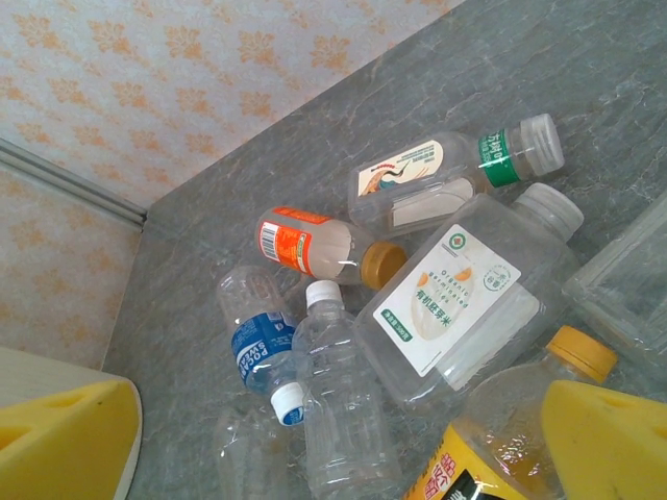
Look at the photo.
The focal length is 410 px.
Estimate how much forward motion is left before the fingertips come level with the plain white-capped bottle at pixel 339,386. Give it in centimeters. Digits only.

14.5

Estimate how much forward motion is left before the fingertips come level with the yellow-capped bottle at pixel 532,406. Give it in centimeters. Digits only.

8.2

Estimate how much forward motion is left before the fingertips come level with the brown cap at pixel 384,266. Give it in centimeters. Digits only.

21.4

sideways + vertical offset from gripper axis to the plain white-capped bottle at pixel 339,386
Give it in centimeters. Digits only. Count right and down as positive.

[0.1, 14.1]

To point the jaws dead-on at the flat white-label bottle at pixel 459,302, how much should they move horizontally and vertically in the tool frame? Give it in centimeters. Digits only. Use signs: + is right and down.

[7.5, 7.0]

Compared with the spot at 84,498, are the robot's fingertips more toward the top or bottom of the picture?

top

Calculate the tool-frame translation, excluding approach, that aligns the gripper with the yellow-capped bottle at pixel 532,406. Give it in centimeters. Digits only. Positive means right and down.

[9.9, 9.2]

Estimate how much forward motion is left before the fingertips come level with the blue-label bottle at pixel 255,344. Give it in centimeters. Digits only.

20.4

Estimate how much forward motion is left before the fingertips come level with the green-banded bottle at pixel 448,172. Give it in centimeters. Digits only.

22.1

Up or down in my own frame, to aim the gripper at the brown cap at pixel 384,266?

down

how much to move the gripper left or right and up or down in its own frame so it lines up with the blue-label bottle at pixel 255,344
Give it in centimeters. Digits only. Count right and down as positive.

[-6.9, 15.2]

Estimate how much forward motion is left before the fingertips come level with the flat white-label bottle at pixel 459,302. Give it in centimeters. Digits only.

14.4

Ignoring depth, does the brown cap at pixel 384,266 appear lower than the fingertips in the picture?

no

